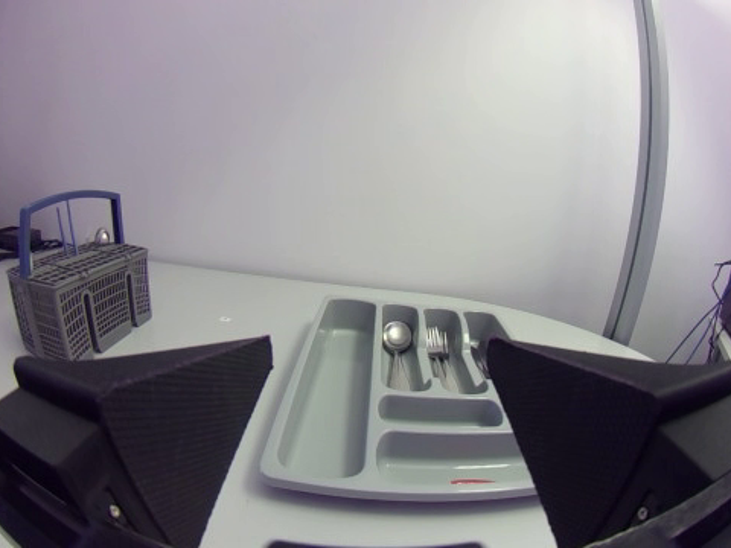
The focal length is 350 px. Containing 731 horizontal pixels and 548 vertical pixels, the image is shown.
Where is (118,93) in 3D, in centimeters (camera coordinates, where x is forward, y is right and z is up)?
(69.5, -71.4, 49.5)

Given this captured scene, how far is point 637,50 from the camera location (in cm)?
61.4

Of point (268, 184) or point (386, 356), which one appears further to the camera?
point (268, 184)

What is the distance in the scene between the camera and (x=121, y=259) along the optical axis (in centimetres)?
41.2

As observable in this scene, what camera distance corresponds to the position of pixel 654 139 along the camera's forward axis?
476 millimetres

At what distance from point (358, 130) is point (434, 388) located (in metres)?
0.593

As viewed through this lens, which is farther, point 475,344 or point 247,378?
point 475,344

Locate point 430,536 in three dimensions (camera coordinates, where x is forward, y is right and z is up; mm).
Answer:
(210, 47, -207)

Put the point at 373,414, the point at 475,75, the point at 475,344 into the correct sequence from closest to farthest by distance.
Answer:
the point at 373,414, the point at 475,344, the point at 475,75

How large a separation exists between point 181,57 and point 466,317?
2.980 ft

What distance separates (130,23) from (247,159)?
63.2 centimetres

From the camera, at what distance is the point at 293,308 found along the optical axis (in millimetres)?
639

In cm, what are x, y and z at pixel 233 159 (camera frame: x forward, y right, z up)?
(75.1, -31.6, 26.9)

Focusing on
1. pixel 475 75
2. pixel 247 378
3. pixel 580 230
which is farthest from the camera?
pixel 580 230

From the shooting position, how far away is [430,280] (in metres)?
0.820

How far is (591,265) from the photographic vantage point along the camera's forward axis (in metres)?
0.798

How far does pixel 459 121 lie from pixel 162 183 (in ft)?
2.477

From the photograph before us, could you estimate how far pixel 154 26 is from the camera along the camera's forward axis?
64.1 centimetres

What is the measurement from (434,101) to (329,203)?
338 mm

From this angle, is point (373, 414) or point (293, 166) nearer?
point (373, 414)

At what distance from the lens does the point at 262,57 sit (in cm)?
68.0

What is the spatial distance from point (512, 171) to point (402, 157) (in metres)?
0.266

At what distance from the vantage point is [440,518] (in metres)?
0.228
